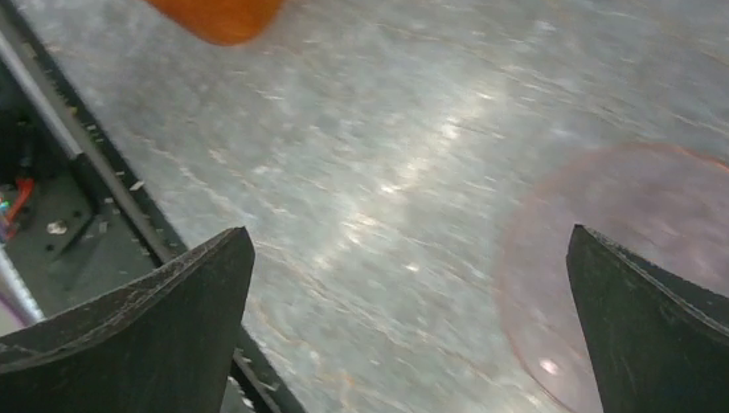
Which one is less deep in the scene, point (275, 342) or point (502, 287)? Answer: point (502, 287)
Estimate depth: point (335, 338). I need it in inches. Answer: 15.1 in
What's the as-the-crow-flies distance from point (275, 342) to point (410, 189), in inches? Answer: 5.6 in
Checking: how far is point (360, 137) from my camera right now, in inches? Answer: 14.6 in
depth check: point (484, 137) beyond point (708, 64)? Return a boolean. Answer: true
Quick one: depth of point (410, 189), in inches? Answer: 14.0 in
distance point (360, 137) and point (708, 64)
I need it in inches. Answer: 8.1 in
